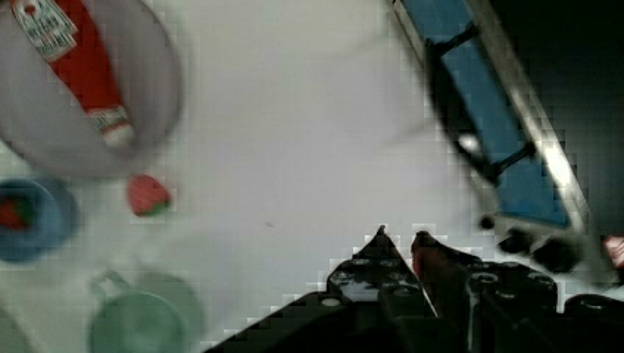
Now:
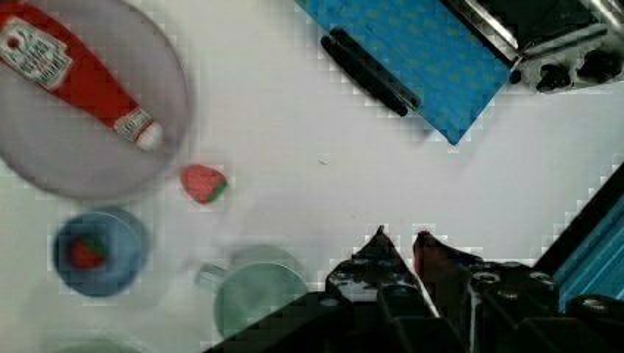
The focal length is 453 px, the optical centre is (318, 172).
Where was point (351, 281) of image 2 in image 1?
on the gripper
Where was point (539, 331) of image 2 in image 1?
on the gripper
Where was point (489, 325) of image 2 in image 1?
on the gripper
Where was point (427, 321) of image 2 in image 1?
on the gripper
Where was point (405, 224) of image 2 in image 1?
[434, 169]
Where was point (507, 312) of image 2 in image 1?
on the gripper
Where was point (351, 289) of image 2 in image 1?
on the gripper
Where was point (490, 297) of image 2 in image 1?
on the gripper
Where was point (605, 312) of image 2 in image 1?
on the gripper
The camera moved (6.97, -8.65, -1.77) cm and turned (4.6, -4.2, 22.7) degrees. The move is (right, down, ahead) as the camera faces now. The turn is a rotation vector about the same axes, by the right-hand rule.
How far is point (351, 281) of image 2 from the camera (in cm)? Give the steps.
Match in image 1: it moves with the camera, so can't triangulate
Depth ≈ 12.3 cm
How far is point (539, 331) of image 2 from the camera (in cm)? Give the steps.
Match in image 1: it moves with the camera, so can't triangulate
Depth ≈ 9.5 cm
